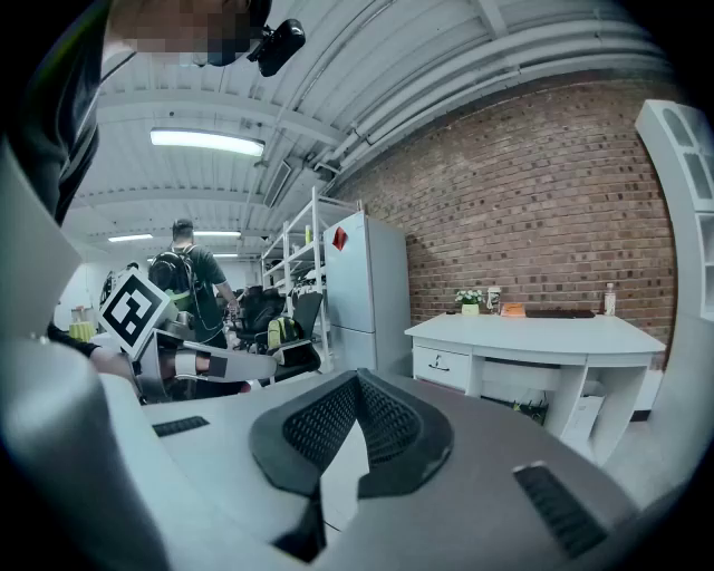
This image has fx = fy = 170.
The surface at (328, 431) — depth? 0.07m.
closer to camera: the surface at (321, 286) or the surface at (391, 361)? The surface at (391, 361) is closest.
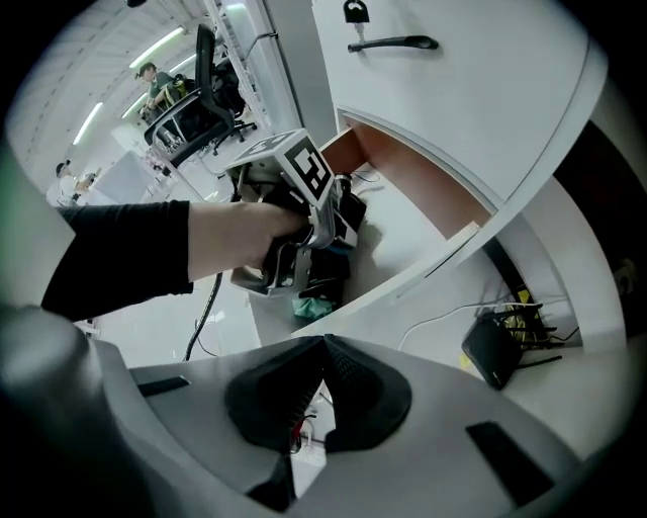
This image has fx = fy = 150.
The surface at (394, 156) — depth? 0.19m.
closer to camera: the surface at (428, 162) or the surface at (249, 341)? The surface at (428, 162) is closest.
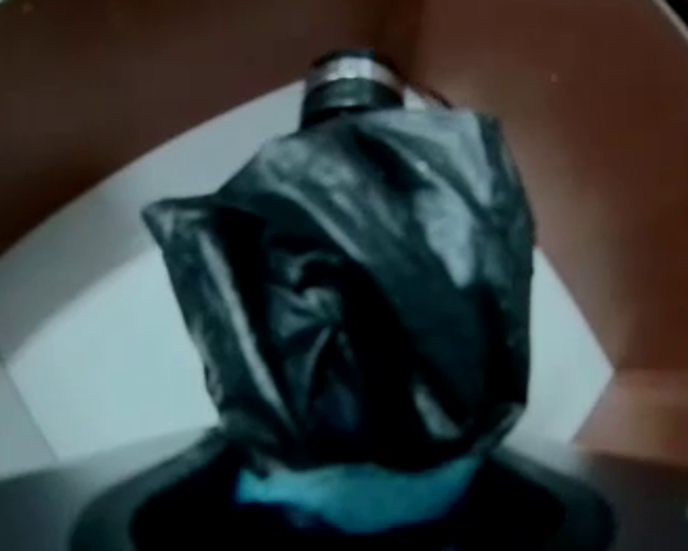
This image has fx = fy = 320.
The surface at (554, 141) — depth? 0.13m.
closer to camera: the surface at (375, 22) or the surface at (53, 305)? The surface at (53, 305) is closest.
